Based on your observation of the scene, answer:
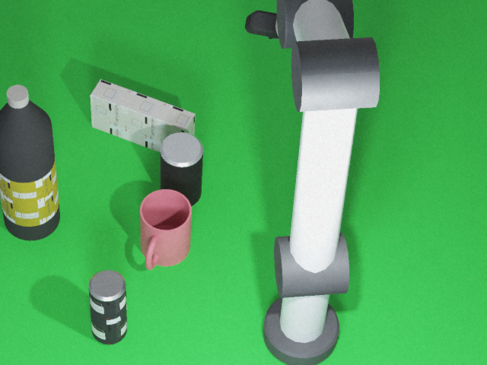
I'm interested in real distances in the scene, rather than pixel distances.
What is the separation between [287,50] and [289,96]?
102 millimetres

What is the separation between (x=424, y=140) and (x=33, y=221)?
661 mm

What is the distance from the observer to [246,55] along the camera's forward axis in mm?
2592

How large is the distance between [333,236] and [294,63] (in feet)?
1.00

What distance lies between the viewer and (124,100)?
2.42 meters

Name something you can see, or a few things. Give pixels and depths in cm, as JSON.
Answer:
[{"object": "box", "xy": [137, 115], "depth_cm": 241.0}]

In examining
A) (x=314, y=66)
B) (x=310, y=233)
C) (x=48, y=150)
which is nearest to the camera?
(x=314, y=66)

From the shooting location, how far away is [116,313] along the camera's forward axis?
7.157 ft

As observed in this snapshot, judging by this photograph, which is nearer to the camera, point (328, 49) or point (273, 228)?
point (328, 49)

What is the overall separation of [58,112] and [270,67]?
0.37 meters

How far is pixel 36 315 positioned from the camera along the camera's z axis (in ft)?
7.47

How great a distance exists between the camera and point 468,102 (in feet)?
8.38

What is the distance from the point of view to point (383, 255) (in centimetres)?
236.9

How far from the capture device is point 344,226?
94.33 inches

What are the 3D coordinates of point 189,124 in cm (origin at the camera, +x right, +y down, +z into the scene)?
(-8.6, -9.2, 239.4)

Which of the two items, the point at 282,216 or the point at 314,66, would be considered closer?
the point at 314,66

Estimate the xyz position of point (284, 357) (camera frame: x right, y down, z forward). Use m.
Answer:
(0.061, 0.257, 2.230)

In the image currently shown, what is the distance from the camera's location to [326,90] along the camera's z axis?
178.1 cm
